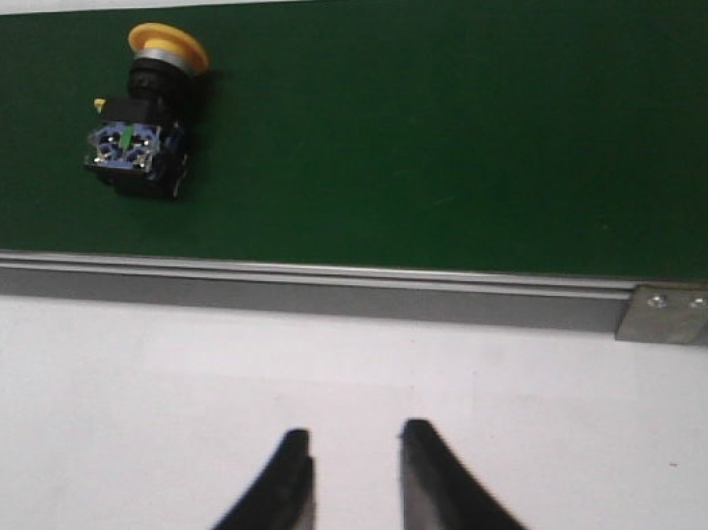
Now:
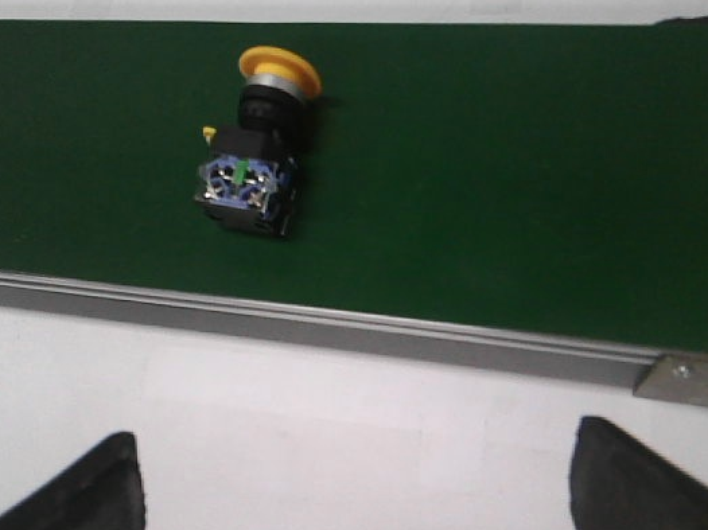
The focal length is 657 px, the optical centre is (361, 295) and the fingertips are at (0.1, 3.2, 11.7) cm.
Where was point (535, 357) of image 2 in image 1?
[517, 304]
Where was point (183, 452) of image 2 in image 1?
[185, 422]
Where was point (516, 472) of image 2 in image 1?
[506, 419]
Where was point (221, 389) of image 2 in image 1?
[216, 359]
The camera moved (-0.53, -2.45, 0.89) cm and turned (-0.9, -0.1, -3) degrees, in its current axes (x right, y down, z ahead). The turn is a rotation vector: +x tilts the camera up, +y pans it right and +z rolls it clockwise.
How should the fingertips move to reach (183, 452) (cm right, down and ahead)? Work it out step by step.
Same point in image 1: (185, 422)
Lens distortion: small
Without the rotation = (185, 422) rotated by (0.9, 0.1, 3) degrees = (181, 402)
Shift in y = 402 - 452 = -50 px
Pixels from centre = 402 - 295 = 107 px
Depth = (focal length * move down - pixels from centre * move ahead) / shift = (657 * (-2.45) - 107 * 0.89) / (-50) = (-1609.65 - 95.23) / (-50) = -1704.88 / (-50) = 34.1 cm
Right of the camera = (x - centre x) * depth / focal length = (183 - 361) * 34.1 / 657 = -9.2 cm
Down from the camera = (y - centre y) * depth / focal length = (452 - 295) * 34.1 / 657 = 8.1 cm
From the fingertips = (right, down, depth) - fingertips = (-9.2, 8.1, 34.1) - (0.1, 3.2, 11.7) = (-9.3, 4.9, 22.4) cm
Between the fingers? no
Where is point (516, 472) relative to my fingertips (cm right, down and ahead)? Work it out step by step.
Same point in image 1: (506, 419)
Lens distortion: small
Without the rotation = (506, 419) rotated by (0.9, 0.1, 3) degrees = (500, 416)
Shift in y = 416 - 472 = -56 px
Pixels from centre = 416 - 295 = 121 px
Depth = (focal length * move down - pixels from centre * move ahead) / shift = (657 * (-2.45) - 121 * 0.89) / (-56) = (-1609.65 - 107.69) / (-56) = -1717.34 / (-56) = 30.7 cm
Right of the camera = (x - centre x) * depth / focal length = (516 - 361) * 30.7 / 657 = 7.2 cm
Down from the camera = (y - centre y) * depth / focal length = (472 - 295) * 30.7 / 657 = 8.3 cm
From the fingertips = (right, down, depth) - fingertips = (7.2, 8.3, 30.7) - (0.1, 3.2, 11.7) = (7.1, 5.1, 19.0) cm
Between the fingers? no
